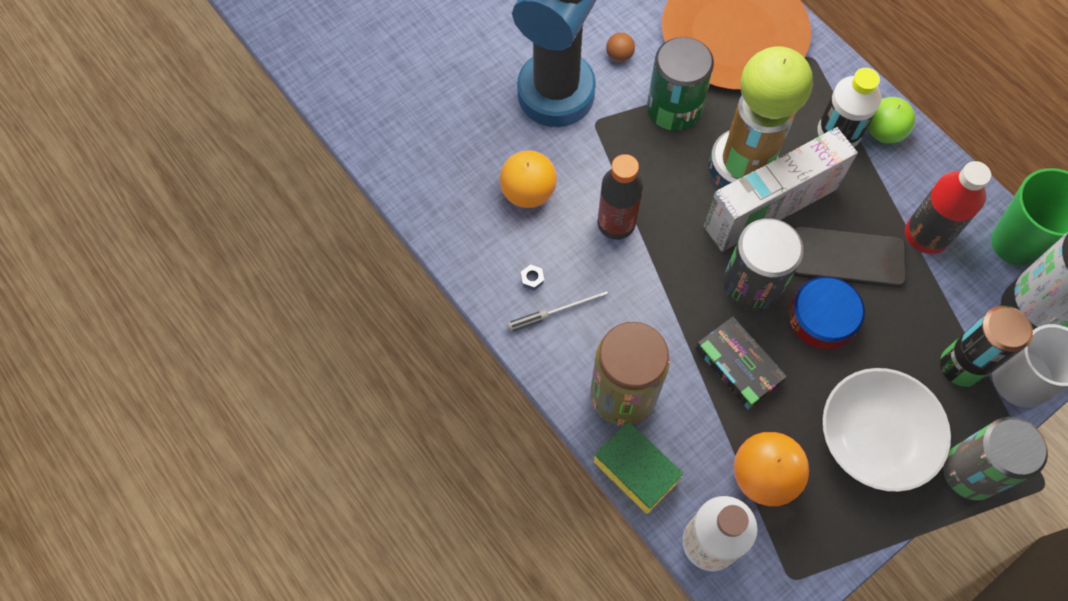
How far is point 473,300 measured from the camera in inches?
48.25

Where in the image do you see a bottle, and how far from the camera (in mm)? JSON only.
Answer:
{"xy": [719, 534], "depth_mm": 992}

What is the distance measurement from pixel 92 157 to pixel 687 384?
146.9 cm

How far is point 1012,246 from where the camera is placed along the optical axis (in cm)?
120.3

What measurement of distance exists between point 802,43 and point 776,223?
13.65 inches

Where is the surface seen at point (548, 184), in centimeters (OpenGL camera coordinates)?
(1.9, 14.4, -122.9)

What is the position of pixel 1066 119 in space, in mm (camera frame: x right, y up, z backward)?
(797, 271, -1476)

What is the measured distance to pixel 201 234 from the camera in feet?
6.53

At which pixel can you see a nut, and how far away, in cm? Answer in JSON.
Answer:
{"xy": [534, 284], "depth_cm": 121.8}

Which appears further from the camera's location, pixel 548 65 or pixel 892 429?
pixel 548 65

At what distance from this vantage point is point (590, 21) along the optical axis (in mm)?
1386

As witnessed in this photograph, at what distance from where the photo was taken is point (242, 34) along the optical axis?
54.40 inches

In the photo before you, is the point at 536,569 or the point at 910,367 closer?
the point at 910,367

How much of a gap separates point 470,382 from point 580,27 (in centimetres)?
88.3

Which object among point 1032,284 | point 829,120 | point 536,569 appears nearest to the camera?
point 1032,284

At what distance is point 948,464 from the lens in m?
1.12

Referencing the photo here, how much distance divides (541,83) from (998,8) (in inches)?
28.26

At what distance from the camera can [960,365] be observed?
1136mm

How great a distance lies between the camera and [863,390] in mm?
1163
